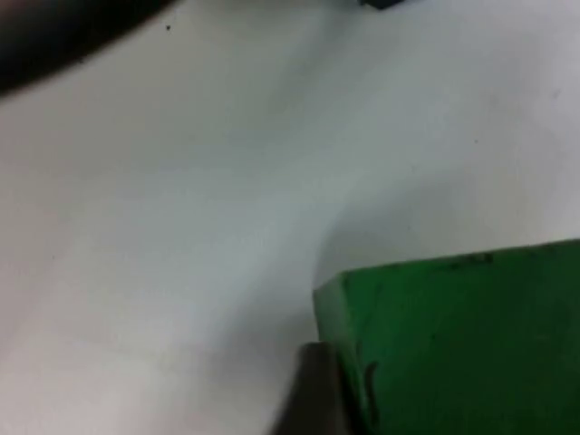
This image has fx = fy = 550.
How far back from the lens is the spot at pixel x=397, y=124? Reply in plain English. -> I'd say 160 mm.
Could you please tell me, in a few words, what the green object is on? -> On a pale grey surface
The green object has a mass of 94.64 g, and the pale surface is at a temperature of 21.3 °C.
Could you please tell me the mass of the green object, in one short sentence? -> The green object has a mass of 94.64 g.
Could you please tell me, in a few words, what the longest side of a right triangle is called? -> The hypotenuse
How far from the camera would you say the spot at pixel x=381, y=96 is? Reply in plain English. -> Depth: 161 mm.
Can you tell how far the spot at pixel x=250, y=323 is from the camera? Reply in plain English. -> The spot at pixel x=250, y=323 sits about 146 mm away.
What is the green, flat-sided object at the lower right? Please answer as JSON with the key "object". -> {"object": "block"}
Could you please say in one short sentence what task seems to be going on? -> The gripper seems to be reaching for or handling a green block.
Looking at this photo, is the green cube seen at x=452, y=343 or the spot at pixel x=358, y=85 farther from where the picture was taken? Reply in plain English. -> Probably the spot at pixel x=358, y=85.
